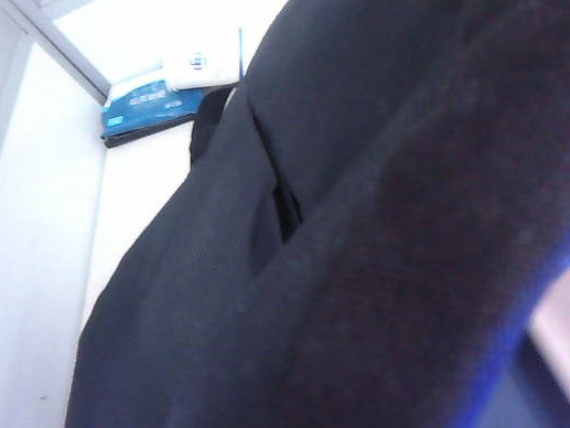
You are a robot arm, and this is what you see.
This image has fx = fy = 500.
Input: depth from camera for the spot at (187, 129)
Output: 0.556 m
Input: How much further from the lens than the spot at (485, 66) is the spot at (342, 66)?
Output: 0.025 m
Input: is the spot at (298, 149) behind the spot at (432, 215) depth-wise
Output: Yes
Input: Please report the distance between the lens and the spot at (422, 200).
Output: 0.087 m
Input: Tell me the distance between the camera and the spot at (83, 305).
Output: 0.490 m
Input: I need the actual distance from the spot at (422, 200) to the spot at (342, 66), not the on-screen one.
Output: 0.044 m
